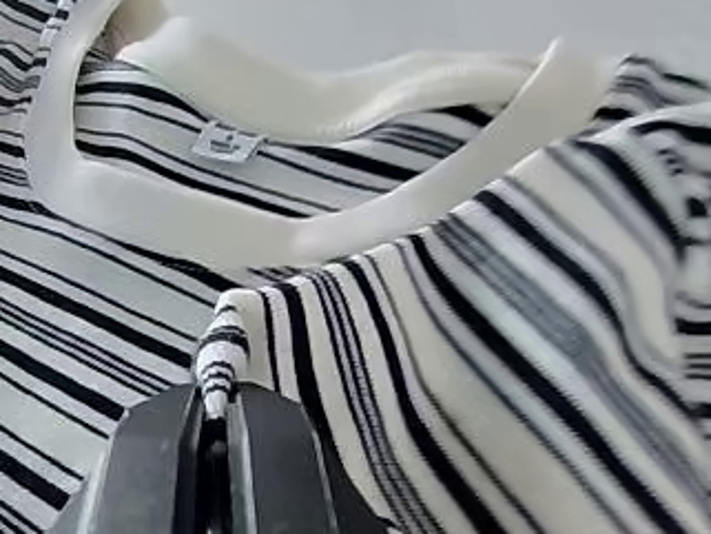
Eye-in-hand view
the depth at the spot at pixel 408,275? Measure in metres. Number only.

0.135

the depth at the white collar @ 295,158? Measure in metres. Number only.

0.187

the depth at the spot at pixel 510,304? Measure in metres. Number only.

0.127

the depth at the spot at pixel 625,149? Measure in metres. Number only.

0.141

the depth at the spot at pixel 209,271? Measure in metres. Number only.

0.157

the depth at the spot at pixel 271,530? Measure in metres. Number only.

0.062

